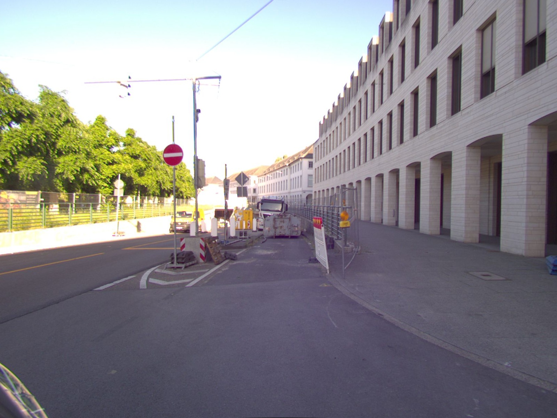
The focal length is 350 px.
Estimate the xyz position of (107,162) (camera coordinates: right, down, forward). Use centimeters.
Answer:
(-1733, -453, 3554)

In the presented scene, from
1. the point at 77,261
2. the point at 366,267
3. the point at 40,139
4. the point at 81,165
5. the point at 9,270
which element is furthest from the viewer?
the point at 81,165

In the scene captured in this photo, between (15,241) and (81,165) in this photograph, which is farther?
(81,165)

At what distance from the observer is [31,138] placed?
75.9ft

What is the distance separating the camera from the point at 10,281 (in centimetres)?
806

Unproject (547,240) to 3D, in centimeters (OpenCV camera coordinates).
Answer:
(750, 85, 956)

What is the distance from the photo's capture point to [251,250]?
582 inches

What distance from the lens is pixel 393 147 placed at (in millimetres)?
22972

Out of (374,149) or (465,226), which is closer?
(465,226)

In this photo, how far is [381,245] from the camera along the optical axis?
1323cm

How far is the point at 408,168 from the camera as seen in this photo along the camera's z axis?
66.5 ft

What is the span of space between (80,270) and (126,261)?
2.27 meters

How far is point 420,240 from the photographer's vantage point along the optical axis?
14797 mm

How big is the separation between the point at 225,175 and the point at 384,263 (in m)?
8.16

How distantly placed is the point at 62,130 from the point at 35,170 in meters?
6.66

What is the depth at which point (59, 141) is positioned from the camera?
28971mm

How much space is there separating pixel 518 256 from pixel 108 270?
1164cm

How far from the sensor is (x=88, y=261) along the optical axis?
11667mm

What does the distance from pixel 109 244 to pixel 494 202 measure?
66.4ft

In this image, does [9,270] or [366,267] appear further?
[9,270]

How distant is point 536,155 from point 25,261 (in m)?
16.0

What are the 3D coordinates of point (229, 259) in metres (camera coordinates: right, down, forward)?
(-1.52, 1.54, 10.99)

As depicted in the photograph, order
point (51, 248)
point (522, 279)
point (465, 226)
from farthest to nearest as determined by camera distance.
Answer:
point (51, 248)
point (465, 226)
point (522, 279)
